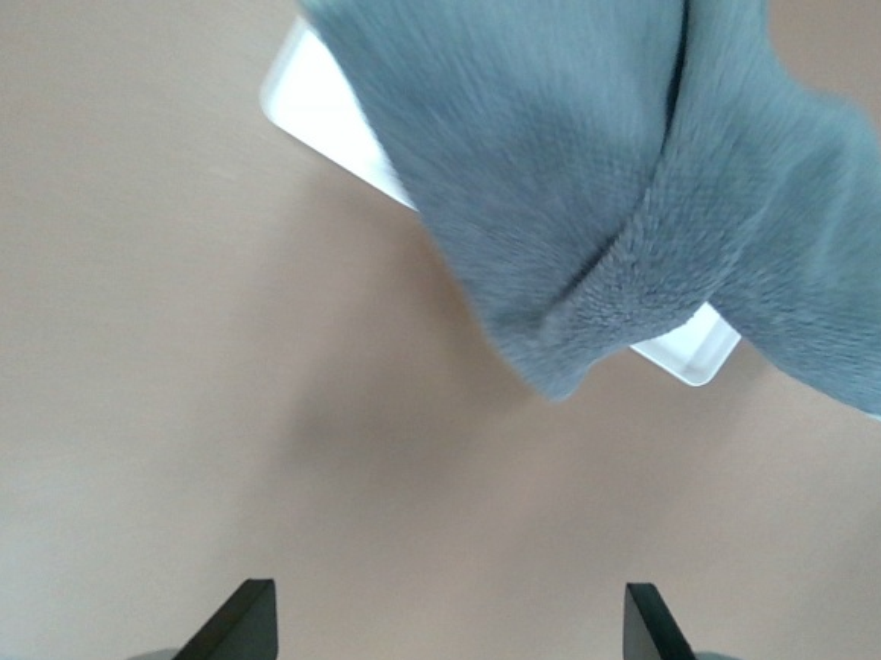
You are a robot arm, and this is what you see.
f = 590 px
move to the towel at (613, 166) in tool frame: right 3.8 cm, up 11.1 cm and back 2.2 cm
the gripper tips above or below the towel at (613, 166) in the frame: below
